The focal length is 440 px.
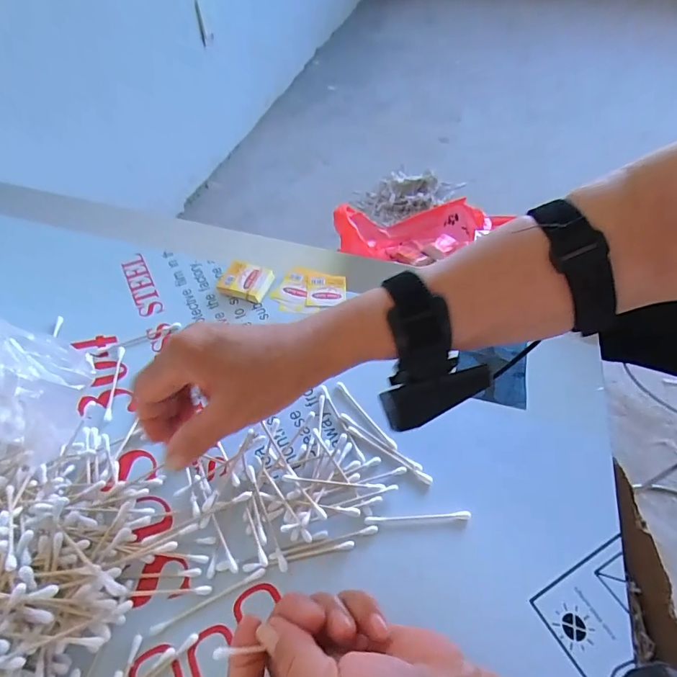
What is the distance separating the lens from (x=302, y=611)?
8.83 inches

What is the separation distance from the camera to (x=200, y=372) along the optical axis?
9.80 inches

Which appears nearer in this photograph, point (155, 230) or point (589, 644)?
point (589, 644)

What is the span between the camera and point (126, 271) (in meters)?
0.461

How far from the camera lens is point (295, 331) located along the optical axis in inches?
10.37

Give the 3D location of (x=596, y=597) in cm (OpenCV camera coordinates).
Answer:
(16.4, 16.5, 27.9)

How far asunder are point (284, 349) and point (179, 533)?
14.5 centimetres

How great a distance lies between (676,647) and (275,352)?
2.120 ft

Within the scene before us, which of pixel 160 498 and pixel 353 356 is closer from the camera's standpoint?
pixel 353 356

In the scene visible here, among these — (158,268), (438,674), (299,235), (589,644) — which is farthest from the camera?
(299,235)

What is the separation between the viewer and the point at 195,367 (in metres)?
0.249

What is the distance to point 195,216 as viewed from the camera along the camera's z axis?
128.2 cm

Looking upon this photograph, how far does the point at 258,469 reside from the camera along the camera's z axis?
1.054ft

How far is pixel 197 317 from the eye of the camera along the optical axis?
41.8cm

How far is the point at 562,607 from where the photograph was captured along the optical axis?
27.6 cm

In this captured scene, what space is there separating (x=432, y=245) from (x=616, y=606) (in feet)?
2.648

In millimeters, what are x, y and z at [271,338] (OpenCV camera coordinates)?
(-39, 0, 260)

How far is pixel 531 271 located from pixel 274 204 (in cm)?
126.0

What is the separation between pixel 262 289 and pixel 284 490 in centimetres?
20.2

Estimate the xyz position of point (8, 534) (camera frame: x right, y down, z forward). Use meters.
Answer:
(-0.177, 0.105, 0.236)

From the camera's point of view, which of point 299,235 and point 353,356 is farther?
point 299,235

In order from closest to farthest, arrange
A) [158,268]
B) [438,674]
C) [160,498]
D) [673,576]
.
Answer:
[438,674]
[160,498]
[158,268]
[673,576]

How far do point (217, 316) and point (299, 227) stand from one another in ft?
3.477
